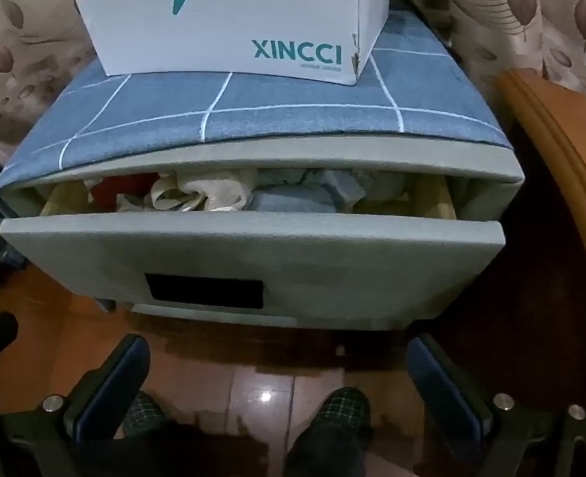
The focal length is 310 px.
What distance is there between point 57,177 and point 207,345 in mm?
468

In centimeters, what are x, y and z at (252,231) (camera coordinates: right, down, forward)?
(-2.4, -0.4, 18.6)

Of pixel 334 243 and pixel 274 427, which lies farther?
pixel 274 427

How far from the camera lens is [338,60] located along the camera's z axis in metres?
0.202

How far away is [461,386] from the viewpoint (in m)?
0.074

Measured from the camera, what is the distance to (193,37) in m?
0.216

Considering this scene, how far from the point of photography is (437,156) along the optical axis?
177 mm

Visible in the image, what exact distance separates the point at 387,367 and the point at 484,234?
45.0 cm

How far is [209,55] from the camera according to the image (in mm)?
229

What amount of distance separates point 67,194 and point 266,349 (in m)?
0.448

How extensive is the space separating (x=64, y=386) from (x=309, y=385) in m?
0.576

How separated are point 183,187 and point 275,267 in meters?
0.092

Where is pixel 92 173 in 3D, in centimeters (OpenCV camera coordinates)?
(-15.6, -5.3, 20.2)

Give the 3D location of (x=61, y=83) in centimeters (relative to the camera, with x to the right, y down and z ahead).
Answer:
(-49.2, -34.5, 46.4)

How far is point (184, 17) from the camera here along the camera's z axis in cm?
19.9

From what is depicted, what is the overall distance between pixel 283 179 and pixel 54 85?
633mm

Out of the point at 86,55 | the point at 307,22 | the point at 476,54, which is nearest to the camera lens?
the point at 307,22

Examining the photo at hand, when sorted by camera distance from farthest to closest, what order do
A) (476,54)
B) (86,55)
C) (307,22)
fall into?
(86,55) → (476,54) → (307,22)

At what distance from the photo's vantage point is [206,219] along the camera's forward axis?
0.630 feet

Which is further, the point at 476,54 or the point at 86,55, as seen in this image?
the point at 86,55

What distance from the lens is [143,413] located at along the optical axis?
1.468 feet

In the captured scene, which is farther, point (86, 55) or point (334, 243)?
point (86, 55)

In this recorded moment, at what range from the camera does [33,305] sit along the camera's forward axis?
0.634 meters
